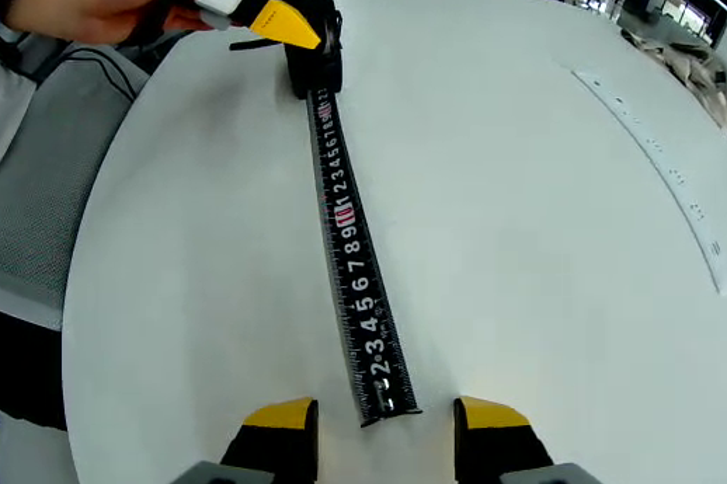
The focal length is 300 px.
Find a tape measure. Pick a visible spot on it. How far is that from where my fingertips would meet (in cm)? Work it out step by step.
Where the fingertips would meet: pixel (397, 397), depth ~ 12.5 cm
Tape measure: pixel (381, 383), depth ~ 11.5 cm
Forward = object depth - fingertip depth = 11.5 - 12.5 = -1.0 cm
Right of the fingertips ~ -0.7 cm
Down from the fingertips ~ -1.1 cm
Total distance = sqrt(forward**2 + right**2 + down**2) = sqrt((-1.0)**2 + (-0.7)**2 + (-1.1)**2) = 1.6 cm
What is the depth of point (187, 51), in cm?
32.1
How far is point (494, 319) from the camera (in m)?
0.141
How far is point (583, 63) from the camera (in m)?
0.269
